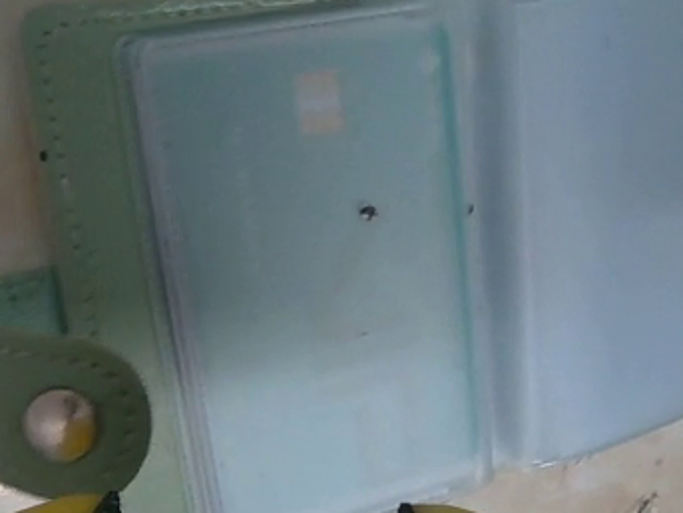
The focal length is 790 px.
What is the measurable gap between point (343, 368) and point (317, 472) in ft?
0.068

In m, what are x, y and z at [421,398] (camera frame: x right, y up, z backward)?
(0.015, -0.028, -0.154)

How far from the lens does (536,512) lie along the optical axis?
0.186 m

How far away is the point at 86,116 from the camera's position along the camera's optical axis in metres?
0.120

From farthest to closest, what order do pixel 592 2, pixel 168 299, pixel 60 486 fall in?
1. pixel 592 2
2. pixel 168 299
3. pixel 60 486

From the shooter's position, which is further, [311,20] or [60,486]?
[311,20]

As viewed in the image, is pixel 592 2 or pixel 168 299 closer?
pixel 168 299

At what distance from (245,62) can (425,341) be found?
6.2 centimetres

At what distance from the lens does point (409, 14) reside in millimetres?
141

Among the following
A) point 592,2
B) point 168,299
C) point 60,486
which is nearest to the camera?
point 60,486

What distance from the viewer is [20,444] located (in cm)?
9.9

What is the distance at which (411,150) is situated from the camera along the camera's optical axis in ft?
0.473

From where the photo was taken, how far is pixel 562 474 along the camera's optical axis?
18.7 centimetres

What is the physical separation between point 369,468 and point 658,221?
8.1 cm

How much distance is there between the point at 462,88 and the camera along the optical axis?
5.77 inches

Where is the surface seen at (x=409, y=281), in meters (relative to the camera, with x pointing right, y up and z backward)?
(0.012, -0.005, -0.149)

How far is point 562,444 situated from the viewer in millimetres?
171

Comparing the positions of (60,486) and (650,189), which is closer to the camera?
(60,486)

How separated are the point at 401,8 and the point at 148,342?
7.4cm

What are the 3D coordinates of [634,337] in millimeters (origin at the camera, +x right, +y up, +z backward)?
(61, -17, -173)

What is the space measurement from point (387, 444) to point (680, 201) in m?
0.082

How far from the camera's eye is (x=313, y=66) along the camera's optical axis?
5.26 inches
